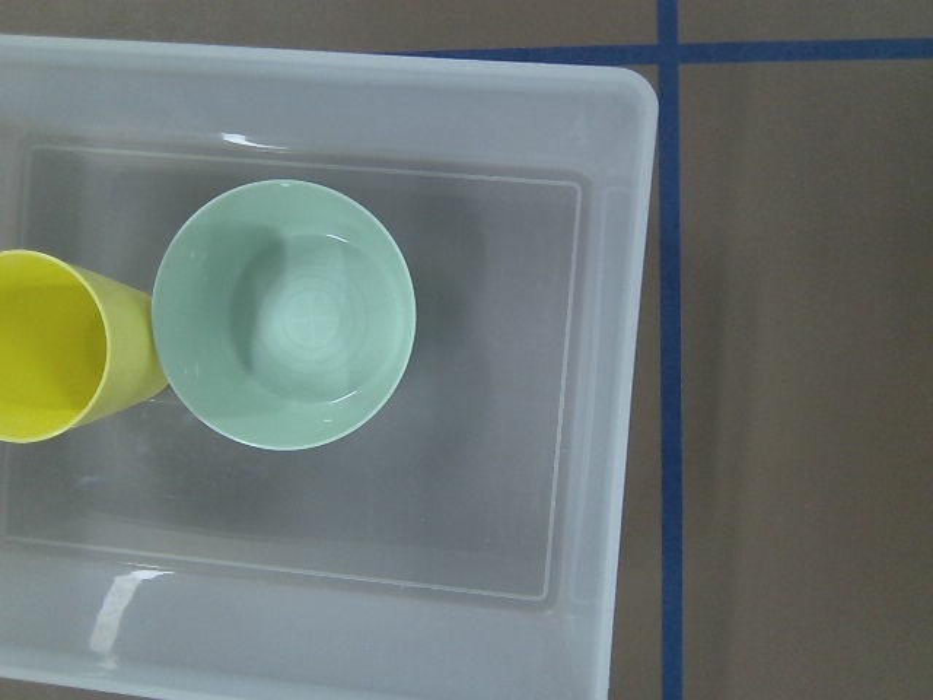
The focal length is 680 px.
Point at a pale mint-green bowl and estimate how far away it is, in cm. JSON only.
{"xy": [283, 298], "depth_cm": 34.4}
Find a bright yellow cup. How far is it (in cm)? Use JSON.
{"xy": [79, 360], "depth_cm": 32.6}
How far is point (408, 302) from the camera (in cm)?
30.0
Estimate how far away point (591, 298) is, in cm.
33.2
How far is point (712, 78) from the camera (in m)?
0.331
